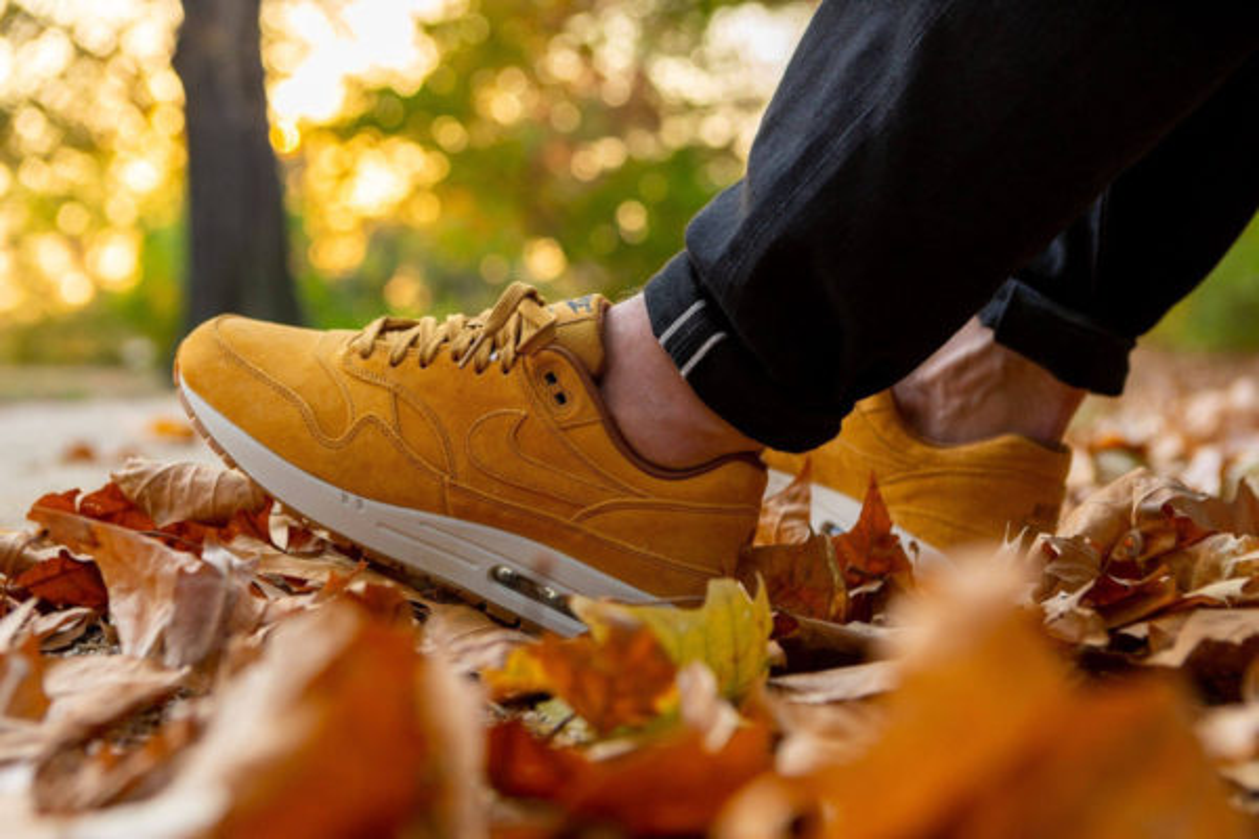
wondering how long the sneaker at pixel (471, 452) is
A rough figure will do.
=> ~29 cm
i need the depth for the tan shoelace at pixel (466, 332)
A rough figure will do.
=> ~78 cm
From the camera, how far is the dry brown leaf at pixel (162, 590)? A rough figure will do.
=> ~65 cm
